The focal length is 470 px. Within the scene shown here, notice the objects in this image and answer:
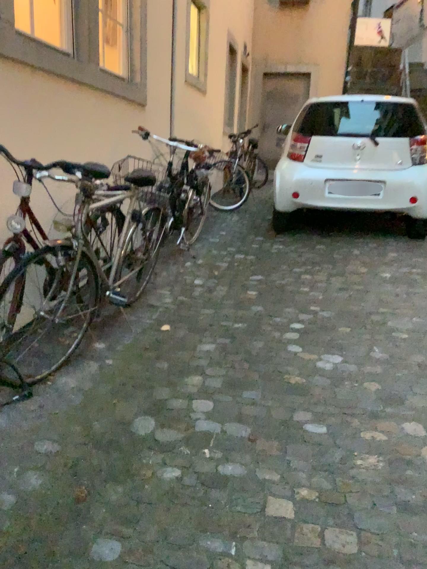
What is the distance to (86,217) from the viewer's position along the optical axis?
2.68m

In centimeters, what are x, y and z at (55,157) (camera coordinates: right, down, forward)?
(-89, -68, 268)

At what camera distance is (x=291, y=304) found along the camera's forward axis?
10.6 ft

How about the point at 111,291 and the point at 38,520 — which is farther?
the point at 111,291

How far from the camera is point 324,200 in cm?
484

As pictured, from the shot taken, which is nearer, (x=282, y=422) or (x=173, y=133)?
(x=282, y=422)

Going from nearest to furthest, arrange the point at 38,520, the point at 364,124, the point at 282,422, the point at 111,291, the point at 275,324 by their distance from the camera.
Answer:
the point at 38,520 → the point at 282,422 → the point at 111,291 → the point at 275,324 → the point at 364,124

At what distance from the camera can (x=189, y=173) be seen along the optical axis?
4.38 m

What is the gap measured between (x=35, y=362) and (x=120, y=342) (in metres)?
0.48

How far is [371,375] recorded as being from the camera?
2.33 m

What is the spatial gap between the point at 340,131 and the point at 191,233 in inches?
75.4

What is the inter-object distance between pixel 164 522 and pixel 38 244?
1643 mm

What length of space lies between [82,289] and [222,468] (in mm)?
1234

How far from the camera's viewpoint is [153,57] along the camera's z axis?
4234 millimetres

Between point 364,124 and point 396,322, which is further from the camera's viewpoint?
point 364,124

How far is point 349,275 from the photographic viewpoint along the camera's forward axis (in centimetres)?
385

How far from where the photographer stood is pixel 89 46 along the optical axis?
3.12 m

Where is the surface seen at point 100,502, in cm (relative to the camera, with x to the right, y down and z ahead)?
(-37, 75, 157)

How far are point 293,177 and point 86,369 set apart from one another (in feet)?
10.7

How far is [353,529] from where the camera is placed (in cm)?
146

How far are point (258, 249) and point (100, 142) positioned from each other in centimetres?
194

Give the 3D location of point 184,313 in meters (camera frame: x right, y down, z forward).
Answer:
(-0.18, 0.23, 3.07)

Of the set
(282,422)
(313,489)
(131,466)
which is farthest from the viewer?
(282,422)
